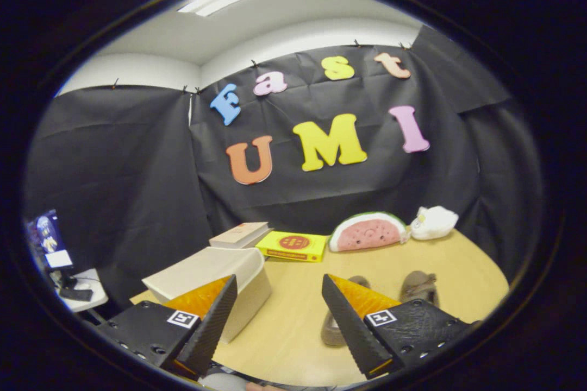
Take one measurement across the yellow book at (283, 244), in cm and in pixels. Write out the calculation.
Physical size ≈ 25.9 cm
Edge pixels: (258, 242), (324, 249)
Apparent size = √((324 − 258)² + (249 − 242)²) = 66 px
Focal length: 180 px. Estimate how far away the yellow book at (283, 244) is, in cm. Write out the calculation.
Distance = focal length × physical size / apparent size = 180 × 25.9 / 66 = 70.6 cm
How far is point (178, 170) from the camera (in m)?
1.06
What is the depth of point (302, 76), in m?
0.86
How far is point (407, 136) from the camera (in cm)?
73.6
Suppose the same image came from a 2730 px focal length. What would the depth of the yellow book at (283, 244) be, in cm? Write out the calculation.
Distance = focal length × physical size / apparent size = 2730 × 25.9 / 66 = 1071.3 cm
